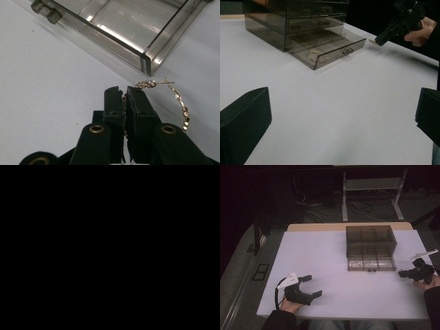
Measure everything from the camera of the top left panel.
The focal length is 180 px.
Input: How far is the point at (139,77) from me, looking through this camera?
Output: around 13.9 cm
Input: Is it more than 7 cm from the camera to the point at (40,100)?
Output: yes
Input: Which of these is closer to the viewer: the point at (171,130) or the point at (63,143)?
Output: the point at (171,130)
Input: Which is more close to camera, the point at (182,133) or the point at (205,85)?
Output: the point at (182,133)
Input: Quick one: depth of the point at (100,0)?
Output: around 17.6 cm
